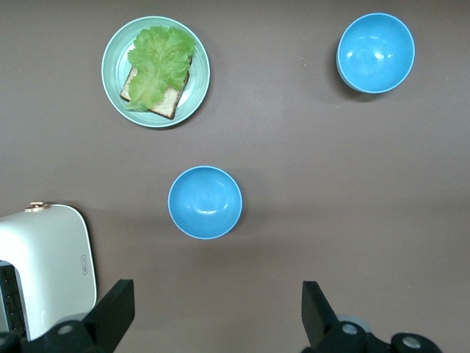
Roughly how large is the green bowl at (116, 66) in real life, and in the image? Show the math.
Real size ≈ 20.3 cm
Edges: (155, 16), (155, 127)
Size in pixels = 127 − 16 = 111 px
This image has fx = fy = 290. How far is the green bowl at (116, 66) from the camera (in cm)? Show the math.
Distance = focal length × real size ÷ size in pixels = 290 × 20.3 ÷ 111 = 53.0 cm
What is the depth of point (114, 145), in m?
0.560
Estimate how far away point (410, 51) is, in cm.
50.0
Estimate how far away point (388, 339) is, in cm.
59.5
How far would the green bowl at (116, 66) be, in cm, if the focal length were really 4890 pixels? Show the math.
Distance = focal length × real size ÷ size in pixels = 4890 × 20.3 ÷ 111 = 894.3 cm
